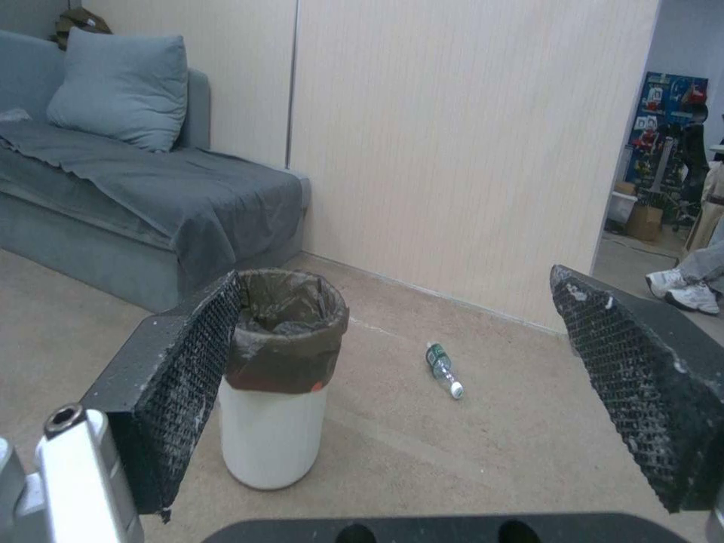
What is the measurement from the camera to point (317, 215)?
5.611ft

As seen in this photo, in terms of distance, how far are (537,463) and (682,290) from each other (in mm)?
1828

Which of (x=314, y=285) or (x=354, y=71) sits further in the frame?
(x=354, y=71)

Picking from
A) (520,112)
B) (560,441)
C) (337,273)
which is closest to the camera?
(560,441)

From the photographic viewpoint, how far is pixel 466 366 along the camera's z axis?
3.794 feet

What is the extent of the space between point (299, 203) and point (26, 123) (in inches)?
43.85

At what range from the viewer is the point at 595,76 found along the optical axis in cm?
124.9

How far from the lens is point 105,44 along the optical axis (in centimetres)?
160.2

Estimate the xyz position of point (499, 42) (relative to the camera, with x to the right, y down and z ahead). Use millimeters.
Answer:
(496, -630, 1328)

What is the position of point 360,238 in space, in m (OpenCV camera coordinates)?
(-0.010, -0.119, 1.669)

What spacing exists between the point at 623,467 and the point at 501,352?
0.442 metres

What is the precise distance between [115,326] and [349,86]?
1.076 metres

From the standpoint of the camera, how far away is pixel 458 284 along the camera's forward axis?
1575mm

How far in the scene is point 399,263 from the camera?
1638mm

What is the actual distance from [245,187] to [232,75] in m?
0.675

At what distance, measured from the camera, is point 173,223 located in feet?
3.251

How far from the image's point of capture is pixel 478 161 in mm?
1441

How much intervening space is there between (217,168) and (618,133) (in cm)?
146.2

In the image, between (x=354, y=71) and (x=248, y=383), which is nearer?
(x=248, y=383)

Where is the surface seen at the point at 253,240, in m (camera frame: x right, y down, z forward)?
(-0.381, -0.085, 1.274)

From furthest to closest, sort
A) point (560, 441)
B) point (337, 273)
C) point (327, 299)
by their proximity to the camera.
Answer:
point (337, 273)
point (560, 441)
point (327, 299)

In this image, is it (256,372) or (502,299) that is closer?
(256,372)

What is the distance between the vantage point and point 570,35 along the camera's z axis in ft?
4.096
